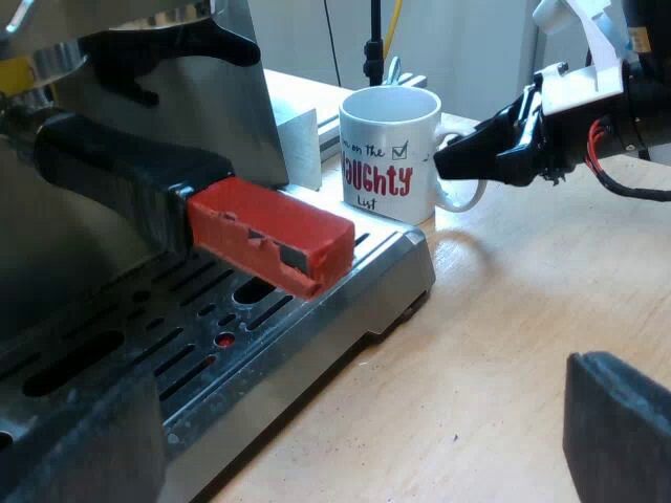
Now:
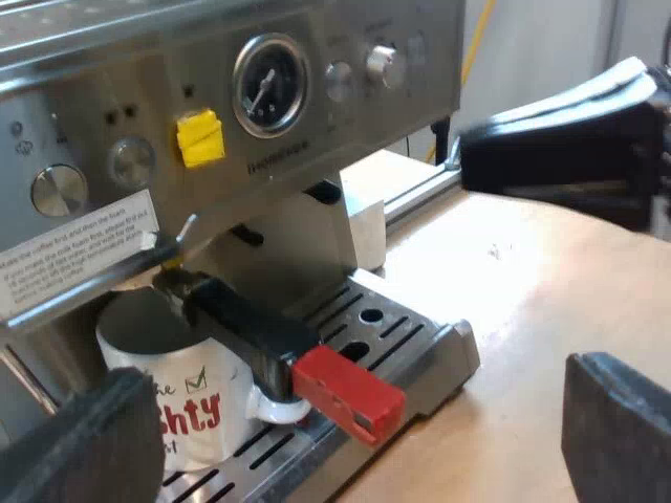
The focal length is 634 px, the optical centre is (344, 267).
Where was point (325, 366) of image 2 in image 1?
[238, 199]
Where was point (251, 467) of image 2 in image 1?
[160, 398]
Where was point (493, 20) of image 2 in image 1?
out of view
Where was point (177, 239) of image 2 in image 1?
[9, 29]
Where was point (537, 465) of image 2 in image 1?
[508, 383]
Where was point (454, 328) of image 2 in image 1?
[405, 236]
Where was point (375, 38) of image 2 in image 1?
out of view
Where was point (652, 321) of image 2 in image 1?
[619, 230]
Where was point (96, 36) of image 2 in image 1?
out of view
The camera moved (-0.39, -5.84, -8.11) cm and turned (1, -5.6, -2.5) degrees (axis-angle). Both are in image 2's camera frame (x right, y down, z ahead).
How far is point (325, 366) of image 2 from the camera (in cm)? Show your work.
Match in image 1: (238, 199)
Lens distortion: small
Without the rotation = (238, 199) rotated by (-1, 5.6, 2.5) degrees = (304, 208)
Shift in y = 208 - 366 = -158 px
Pixels from centre = 208 - 267 = -59 px
Depth = (focal length × move down - pixels from centre × move ahead) / shift = (634 × (-5.84) - (-59) × (-8.11)) / (-158) = (-3702.56 - 478.49) / (-158) = -4181.05 / (-158) = 26.5 cm
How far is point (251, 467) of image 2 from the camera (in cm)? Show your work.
Match in image 1: (160, 398)
Lens distortion: small
Without the rotation = (160, 398) rotated by (-1, 5.6, 2.5) degrees = (219, 400)
Shift in y = 400 - 467 = -67 px
Pixels from centre = 400 - 267 = 133 px
Depth = (focal length × move down - pixels from centre × move ahead) / shift = (634 × (-5.84) - 133 × (-8.11)) / (-67) = (-3702.56 - (-1078.63)) / (-67) = -2623.93 / (-67) = 39.2 cm
